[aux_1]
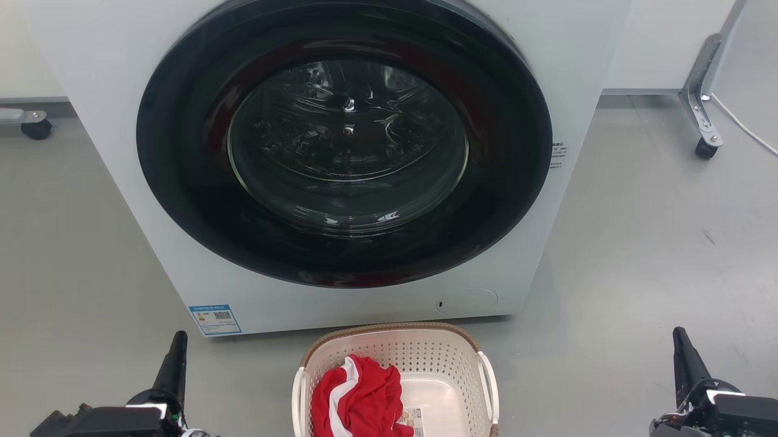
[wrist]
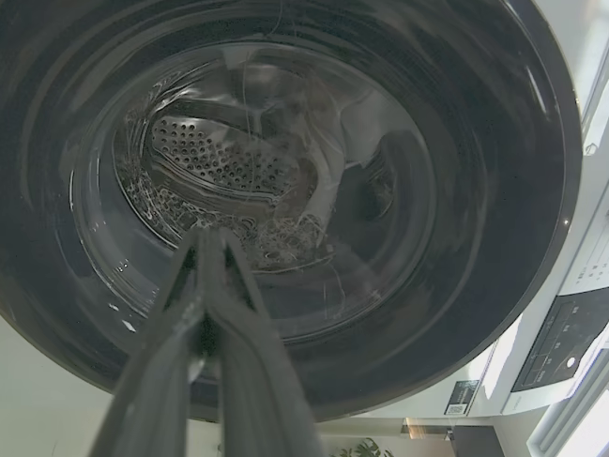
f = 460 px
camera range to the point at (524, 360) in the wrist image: 0.474 m
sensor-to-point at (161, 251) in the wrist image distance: 0.440 m
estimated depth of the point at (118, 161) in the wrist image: 0.372 m
